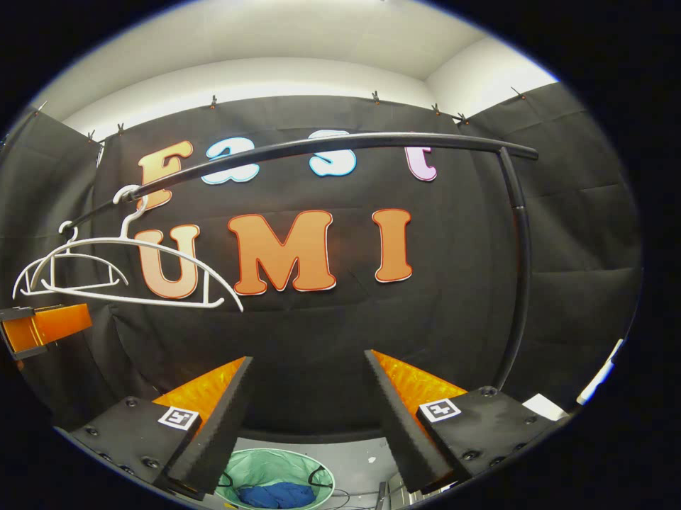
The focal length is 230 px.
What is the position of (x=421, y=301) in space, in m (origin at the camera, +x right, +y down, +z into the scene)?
(0.344, 0.216, 0.900)

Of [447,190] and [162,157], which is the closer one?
[162,157]

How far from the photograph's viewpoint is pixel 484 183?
104.8 centimetres

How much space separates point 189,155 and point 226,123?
0.779ft

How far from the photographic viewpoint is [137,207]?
24.34 inches

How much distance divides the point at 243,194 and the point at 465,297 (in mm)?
1101

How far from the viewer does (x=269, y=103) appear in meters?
0.81

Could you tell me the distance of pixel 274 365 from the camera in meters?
0.77

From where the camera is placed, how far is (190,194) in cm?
70.8

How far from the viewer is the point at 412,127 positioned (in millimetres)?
992

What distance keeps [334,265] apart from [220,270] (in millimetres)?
410

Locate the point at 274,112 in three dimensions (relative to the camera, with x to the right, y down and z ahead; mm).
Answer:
(-261, -743, 811)

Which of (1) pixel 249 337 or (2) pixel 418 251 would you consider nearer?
(1) pixel 249 337

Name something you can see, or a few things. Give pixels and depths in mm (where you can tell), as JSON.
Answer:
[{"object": "pale ceiling band", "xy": [243, 60]}, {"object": "matte black cloth wall", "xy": [300, 333], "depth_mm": 787}]

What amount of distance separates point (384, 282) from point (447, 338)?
18.90 inches

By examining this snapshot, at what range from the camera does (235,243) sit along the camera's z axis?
0.74 metres

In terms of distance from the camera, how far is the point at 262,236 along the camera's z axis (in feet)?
2.48

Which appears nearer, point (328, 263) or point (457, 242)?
point (328, 263)
